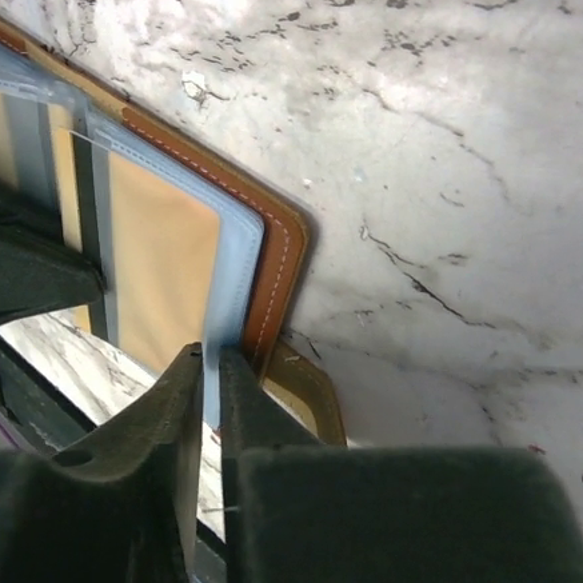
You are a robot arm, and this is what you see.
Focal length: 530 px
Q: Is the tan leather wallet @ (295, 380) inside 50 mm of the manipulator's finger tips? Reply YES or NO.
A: YES
